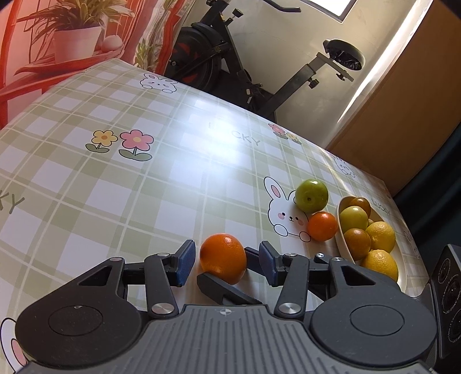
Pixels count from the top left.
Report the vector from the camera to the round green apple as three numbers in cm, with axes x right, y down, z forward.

10.2, 0.2, 24.5

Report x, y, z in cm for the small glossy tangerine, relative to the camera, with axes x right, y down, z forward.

10.8, 3.6, 22.6

